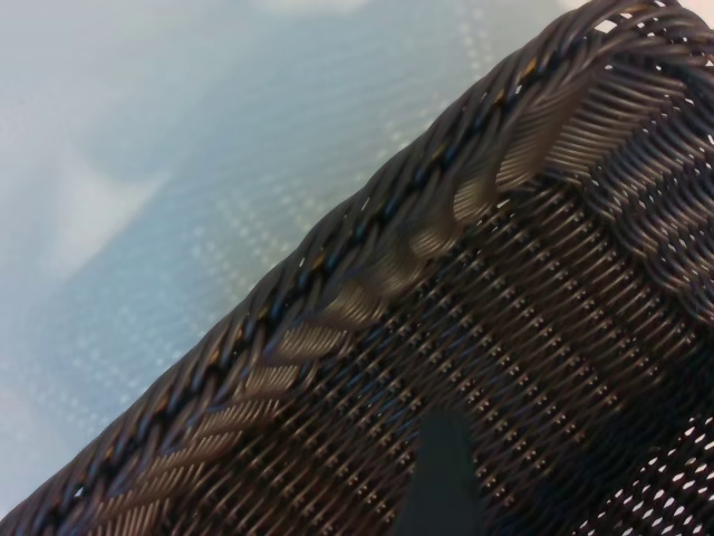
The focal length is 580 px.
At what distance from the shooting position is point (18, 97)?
222mm

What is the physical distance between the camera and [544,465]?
0.24 metres

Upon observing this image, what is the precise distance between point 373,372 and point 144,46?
0.15m

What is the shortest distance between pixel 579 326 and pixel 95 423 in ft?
0.65

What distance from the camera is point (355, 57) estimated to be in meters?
0.22

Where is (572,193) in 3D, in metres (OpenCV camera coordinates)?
(0.081, -0.023, 0.225)

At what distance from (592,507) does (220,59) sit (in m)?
0.23

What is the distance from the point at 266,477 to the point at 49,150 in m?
0.15

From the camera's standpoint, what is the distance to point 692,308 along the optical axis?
0.23m

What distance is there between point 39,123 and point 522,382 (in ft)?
0.70

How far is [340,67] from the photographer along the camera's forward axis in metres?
0.22

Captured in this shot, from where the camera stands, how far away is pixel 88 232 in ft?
0.74

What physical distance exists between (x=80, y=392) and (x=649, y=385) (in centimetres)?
22.8

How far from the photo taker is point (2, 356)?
228mm

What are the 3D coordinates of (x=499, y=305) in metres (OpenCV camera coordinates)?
(0.053, 0.021, 0.228)

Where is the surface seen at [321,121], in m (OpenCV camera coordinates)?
(-0.016, -0.051, 0.224)

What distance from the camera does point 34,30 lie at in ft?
0.71

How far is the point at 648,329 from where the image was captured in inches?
9.12
